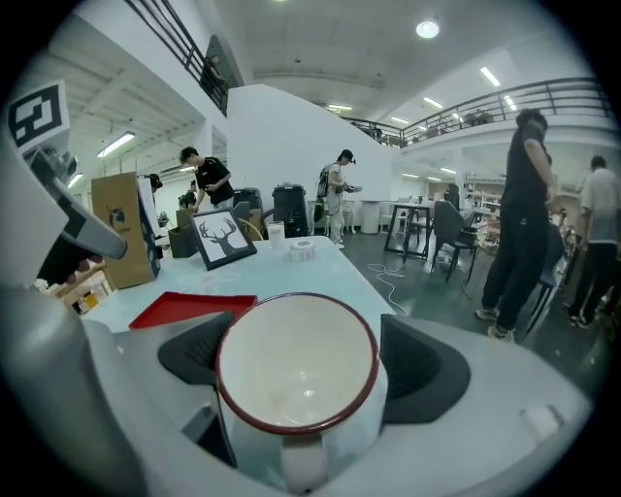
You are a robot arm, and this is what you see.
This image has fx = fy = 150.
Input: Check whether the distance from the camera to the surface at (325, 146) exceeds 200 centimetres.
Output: Yes.
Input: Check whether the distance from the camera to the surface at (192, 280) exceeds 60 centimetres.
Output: No.
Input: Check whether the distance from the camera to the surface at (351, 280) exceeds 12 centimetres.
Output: Yes.
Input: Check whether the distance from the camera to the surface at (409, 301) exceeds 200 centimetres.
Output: No.
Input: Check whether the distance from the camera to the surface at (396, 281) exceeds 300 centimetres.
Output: No.
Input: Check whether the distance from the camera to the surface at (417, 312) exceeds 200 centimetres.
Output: No.
